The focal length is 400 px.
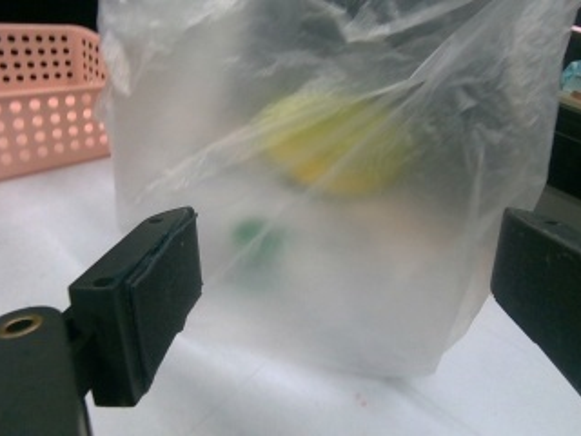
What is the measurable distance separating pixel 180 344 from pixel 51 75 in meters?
0.459

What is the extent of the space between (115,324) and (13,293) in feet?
0.876

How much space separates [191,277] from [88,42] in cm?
55.4

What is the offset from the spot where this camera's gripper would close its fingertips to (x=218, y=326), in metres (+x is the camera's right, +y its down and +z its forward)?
(-0.065, 0.068, 0.162)

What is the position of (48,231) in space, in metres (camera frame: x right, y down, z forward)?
(-0.197, 0.011, 0.333)

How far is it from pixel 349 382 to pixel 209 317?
0.343 feet

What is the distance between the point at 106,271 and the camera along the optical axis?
2.78 inches

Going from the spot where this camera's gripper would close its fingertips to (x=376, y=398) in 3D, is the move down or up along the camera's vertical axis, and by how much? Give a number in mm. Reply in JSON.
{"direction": "down", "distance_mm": 113}

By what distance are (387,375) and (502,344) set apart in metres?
0.120

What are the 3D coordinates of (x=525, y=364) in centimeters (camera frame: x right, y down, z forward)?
(18.8, 11.7, 30.3)

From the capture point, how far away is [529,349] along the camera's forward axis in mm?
316

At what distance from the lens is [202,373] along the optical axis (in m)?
0.252

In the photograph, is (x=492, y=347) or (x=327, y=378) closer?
(x=327, y=378)

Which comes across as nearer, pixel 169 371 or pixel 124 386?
pixel 124 386

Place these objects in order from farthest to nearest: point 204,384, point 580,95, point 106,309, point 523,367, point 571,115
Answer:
point 580,95, point 571,115, point 523,367, point 204,384, point 106,309

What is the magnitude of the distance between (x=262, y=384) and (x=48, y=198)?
0.260 metres

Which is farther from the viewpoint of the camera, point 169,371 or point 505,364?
point 505,364

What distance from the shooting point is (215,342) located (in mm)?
272

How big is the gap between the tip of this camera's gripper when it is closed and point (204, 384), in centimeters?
17.9

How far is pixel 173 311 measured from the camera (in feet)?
0.286

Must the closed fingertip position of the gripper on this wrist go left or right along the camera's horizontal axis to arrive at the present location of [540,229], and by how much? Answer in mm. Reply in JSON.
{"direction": "right", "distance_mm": 38}

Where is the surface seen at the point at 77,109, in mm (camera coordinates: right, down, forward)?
(-203, -103, 388)

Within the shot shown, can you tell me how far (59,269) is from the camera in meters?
0.302

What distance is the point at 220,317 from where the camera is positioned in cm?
27.0

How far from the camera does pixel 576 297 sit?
72 millimetres

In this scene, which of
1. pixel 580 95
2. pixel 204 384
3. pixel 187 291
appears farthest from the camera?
pixel 580 95

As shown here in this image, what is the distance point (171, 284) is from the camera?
86 mm
